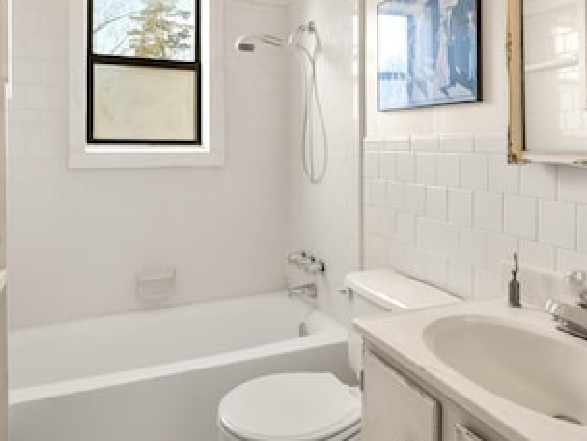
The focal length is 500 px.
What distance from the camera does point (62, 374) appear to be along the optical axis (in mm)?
2369

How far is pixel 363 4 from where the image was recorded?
1977mm

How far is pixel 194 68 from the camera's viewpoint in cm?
268

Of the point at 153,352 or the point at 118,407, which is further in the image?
the point at 153,352

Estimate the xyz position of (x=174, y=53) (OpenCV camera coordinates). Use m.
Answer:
(-0.66, -0.93, 2.64)

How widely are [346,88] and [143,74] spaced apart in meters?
1.16

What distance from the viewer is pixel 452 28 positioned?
4.89ft

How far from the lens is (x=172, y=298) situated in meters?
2.66

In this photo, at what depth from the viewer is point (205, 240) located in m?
2.70

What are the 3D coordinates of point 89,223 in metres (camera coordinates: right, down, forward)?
(-0.99, -0.01, 2.46)

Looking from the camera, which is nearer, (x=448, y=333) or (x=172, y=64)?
(x=448, y=333)

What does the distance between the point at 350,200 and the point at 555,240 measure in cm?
101

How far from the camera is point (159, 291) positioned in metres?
2.61

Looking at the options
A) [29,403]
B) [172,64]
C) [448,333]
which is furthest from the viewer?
[172,64]

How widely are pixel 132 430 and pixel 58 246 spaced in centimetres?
99

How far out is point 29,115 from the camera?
7.52ft

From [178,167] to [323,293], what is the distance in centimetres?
98

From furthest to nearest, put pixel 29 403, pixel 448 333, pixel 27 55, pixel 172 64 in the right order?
pixel 172 64 → pixel 27 55 → pixel 29 403 → pixel 448 333

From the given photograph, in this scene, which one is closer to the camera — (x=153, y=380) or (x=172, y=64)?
(x=153, y=380)

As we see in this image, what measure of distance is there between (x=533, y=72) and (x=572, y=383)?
743 mm

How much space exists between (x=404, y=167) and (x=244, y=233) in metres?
1.21

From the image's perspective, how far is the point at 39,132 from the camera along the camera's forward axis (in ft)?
7.61

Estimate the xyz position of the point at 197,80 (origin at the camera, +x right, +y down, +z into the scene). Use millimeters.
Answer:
(-536, -798, 2697)
